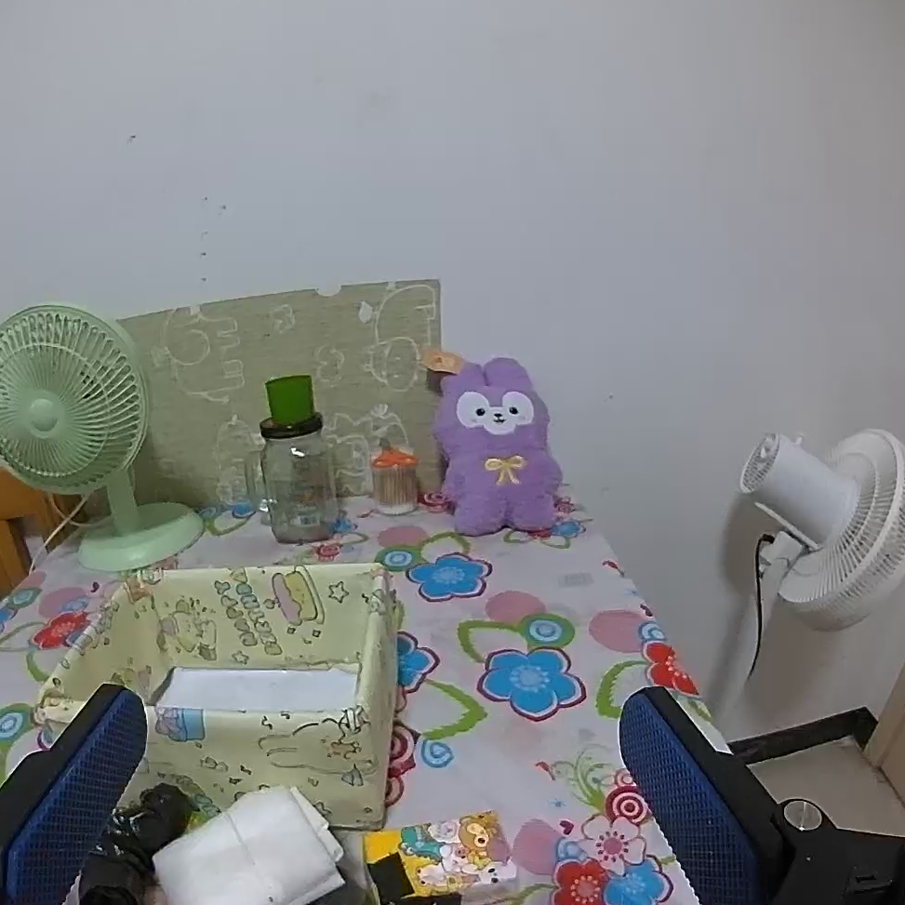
Which one is more in the foreground, the green desk fan or the purple plush bunny? Tell me briefly.
The green desk fan is nearer the lens.

Which is further into the scene, the yellow cartoon-print fabric bin or the white cloth at 264,858? Tell me briefly.
The yellow cartoon-print fabric bin, by depth.

How wide is the purple plush bunny from the gripper's point of view? Tell me briefly.
It's about 12.0 cm across.

Measure the purple plush bunny at 502,475 to the white cloth at 264,858, straight line. Tell me briefly.
Looks like 48.1 cm.

